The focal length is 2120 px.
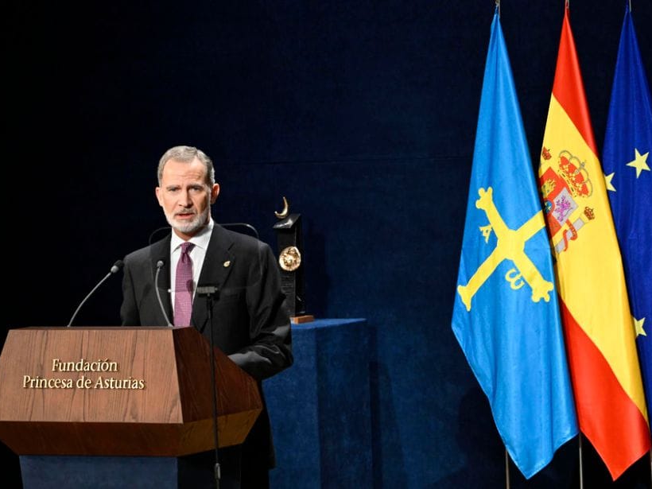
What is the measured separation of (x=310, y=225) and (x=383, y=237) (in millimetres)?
379

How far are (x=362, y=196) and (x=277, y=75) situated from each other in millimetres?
752

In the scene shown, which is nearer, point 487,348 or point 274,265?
point 274,265

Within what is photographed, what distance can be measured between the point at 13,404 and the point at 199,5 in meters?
5.82

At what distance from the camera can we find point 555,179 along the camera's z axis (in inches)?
335

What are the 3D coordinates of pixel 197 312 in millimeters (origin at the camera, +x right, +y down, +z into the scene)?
(-341, 181, 5637)

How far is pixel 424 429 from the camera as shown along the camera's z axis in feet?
31.9

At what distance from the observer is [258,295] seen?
5874 millimetres

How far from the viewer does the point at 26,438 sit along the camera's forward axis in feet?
15.5

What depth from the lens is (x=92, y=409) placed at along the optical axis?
4.58 meters

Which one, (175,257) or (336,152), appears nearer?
(175,257)

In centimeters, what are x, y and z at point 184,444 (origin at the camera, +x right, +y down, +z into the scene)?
(-31, 43, 457)

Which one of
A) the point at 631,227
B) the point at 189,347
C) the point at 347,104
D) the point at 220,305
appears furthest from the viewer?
the point at 347,104

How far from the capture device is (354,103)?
9.86m

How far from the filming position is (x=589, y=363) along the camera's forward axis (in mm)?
8309

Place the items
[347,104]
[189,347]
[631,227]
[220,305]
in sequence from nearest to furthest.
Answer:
[189,347], [220,305], [631,227], [347,104]

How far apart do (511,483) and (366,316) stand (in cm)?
103

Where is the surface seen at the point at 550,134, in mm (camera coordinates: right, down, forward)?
(909, -444, 8576)

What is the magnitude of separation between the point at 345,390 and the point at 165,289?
3192 mm

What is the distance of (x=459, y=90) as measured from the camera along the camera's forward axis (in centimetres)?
960

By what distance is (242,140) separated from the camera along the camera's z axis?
1013 cm

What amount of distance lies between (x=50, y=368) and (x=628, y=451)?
3979 millimetres

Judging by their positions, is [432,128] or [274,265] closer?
[274,265]
